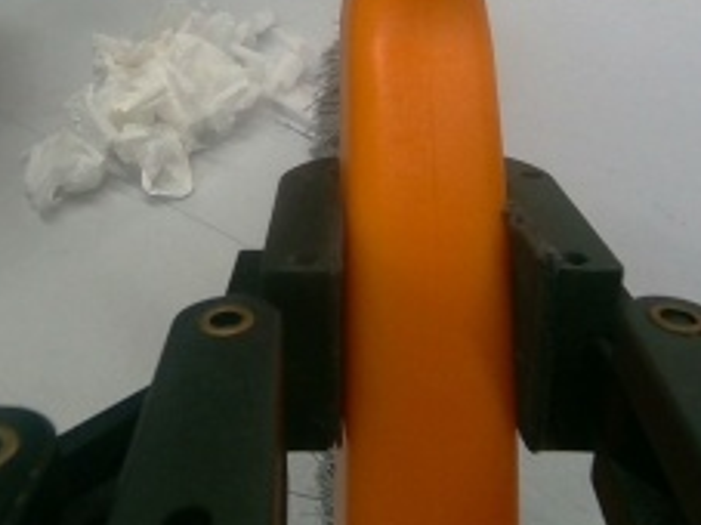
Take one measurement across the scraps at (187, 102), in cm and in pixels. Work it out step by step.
Real size ≈ 11.3 cm
Edges: (74, 115), (313, 89)
Size in pixels = sqrt((313 - 74)^2 + (115 - 89)^2) = 240 px
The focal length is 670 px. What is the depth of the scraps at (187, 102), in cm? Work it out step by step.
Distance = focal length * real size / size in pixels = 670 * 11.3 / 240 = 31.5 cm
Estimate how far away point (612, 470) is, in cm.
7.2
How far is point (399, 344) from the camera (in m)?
0.083
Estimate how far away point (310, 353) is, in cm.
7.8
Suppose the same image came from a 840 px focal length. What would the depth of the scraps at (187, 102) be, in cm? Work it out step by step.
Distance = focal length * real size / size in pixels = 840 * 11.3 / 240 = 39.5 cm
